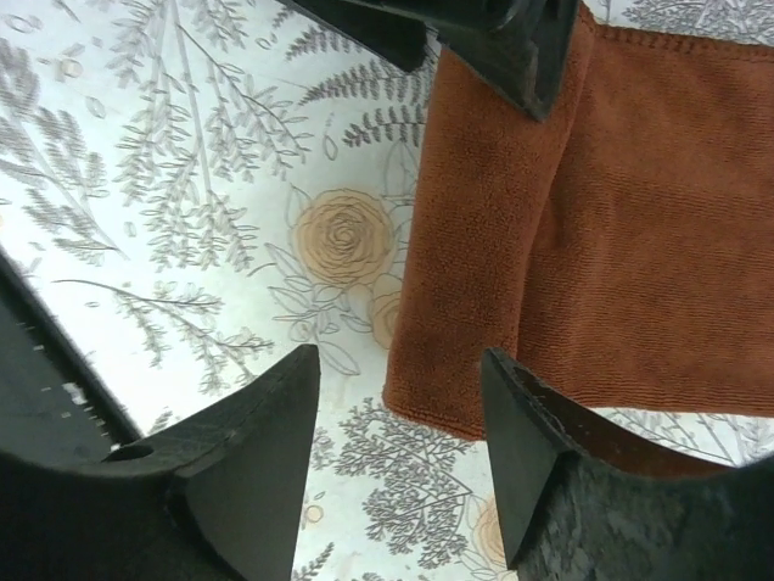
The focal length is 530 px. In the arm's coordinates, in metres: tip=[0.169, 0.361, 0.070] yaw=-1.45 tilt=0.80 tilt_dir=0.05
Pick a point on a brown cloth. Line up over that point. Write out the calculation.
Brown cloth: at (656, 234)
Where the gripper would land: (392, 334)
Error right in the picture ≈ 0.105 m
Error up in the picture ≈ 0.036 m
Picture right, in the arm's axes = (cos(yaw), sin(yaw)) = (cos(-1.45), sin(-1.45)) = (0.121, -0.993)
Picture up, in the arm's axes = (-sin(yaw), cos(yaw)) = (0.993, 0.121)
Move = error right * picture right + error up * picture up = 0.105 * (0.121, -0.993) + 0.036 * (0.993, 0.121) = (0.048, -0.100) m
New position = tip + move = (0.169, 0.361) + (0.048, -0.100) = (0.217, 0.261) m
Length of the move = sqrt(0.048^2 + (-0.100)^2) = 0.111 m
Lined up before moving (within 0.02 m)? 0.111 >= 0.02, so no
